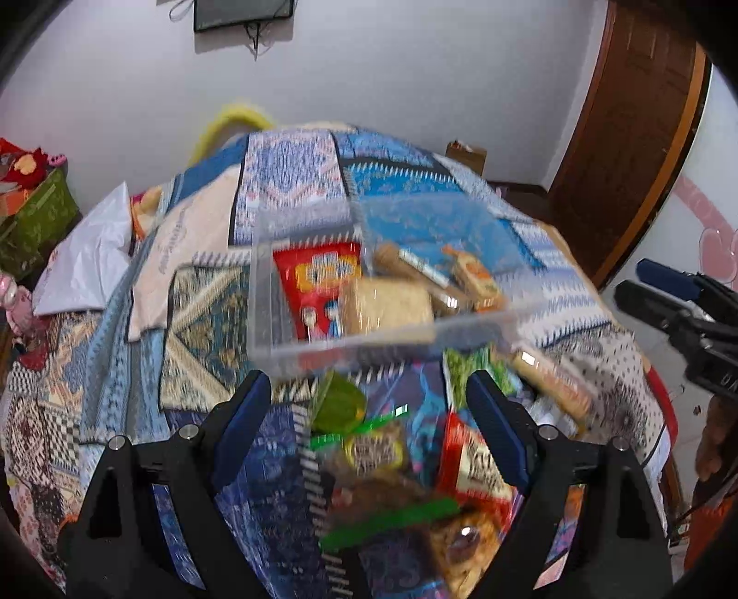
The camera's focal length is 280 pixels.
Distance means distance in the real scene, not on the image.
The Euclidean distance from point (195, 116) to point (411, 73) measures 1004 mm.
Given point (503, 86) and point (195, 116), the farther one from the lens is point (503, 86).
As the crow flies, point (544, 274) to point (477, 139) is 1462 mm.
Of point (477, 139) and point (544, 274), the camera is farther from point (477, 139).
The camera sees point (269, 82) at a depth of 887 mm.
